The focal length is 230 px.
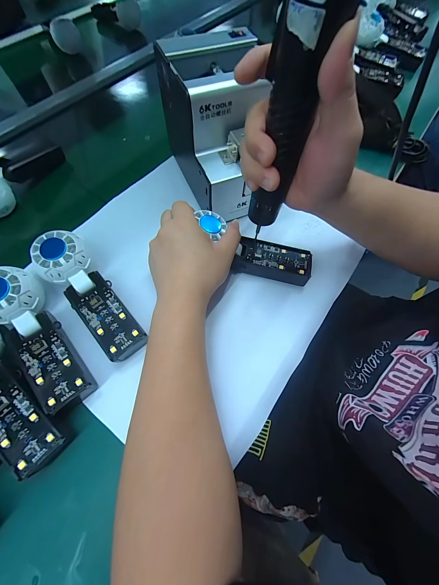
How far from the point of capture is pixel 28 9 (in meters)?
0.85

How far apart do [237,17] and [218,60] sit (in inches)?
30.03

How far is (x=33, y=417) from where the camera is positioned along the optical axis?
8.75 inches

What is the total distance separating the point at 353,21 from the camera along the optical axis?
4.92 inches

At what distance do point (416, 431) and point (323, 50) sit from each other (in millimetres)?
301

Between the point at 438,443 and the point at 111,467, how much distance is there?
0.945ft

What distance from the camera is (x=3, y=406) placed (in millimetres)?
222

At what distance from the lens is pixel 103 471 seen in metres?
0.23

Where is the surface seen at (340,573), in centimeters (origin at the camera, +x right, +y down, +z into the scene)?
(24.8, 57.2, 47.9)

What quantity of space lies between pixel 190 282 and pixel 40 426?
195mm

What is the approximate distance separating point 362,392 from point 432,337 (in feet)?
0.34

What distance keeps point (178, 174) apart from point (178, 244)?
214mm

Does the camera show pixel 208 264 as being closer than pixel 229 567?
No

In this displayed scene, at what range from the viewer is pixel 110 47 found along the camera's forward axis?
84.8cm

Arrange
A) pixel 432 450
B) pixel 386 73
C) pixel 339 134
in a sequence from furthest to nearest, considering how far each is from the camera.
pixel 386 73 > pixel 432 450 > pixel 339 134

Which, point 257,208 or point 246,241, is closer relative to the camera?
point 257,208

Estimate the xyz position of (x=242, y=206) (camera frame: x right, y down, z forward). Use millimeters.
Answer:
(33, -123, 337)

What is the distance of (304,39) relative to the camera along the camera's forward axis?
0.14m

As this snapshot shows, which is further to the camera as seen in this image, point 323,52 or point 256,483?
point 256,483

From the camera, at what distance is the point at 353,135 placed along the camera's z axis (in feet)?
0.54

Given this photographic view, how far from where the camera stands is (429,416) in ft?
0.69

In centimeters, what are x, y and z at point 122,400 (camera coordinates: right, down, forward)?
(-10.4, 11.5, 25.2)

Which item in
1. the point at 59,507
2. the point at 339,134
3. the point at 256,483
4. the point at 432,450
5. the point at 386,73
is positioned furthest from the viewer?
the point at 386,73
